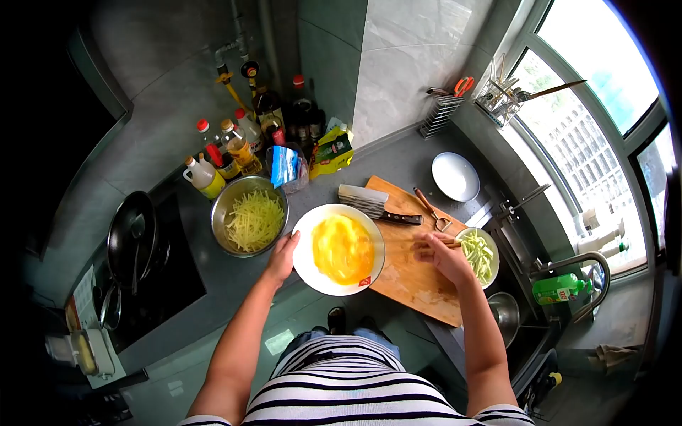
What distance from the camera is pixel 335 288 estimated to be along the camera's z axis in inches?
17.03

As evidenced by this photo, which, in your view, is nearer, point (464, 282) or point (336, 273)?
point (464, 282)

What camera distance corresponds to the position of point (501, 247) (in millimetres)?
736

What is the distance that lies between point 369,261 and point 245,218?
1.281ft

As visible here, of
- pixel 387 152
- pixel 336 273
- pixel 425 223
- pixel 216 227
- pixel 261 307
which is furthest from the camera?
pixel 387 152

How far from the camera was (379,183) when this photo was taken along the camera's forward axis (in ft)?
2.267

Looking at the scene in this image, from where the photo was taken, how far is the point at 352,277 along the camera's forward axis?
1.501 ft

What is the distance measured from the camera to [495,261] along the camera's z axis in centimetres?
60.5

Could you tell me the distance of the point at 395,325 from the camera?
1.222 metres

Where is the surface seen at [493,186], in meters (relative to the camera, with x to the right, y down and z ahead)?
(0.612, -0.145, 0.772)

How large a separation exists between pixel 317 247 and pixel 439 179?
0.492 meters

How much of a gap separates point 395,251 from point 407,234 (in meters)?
0.064

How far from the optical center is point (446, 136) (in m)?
0.813

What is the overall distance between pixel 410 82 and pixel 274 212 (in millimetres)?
558

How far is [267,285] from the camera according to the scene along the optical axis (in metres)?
0.376

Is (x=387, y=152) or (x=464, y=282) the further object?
(x=387, y=152)

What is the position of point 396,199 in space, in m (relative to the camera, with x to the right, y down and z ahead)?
(0.154, -0.068, 0.687)

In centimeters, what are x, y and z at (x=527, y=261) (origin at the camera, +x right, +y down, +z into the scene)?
(74.1, 16.7, 67.0)

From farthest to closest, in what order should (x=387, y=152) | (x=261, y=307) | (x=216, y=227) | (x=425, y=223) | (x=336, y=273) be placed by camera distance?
(x=387, y=152), (x=425, y=223), (x=216, y=227), (x=336, y=273), (x=261, y=307)

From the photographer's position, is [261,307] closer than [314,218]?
Yes

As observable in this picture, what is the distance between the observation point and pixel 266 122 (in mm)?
568

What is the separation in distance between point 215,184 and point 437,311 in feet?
2.589

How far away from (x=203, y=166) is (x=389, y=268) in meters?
0.625
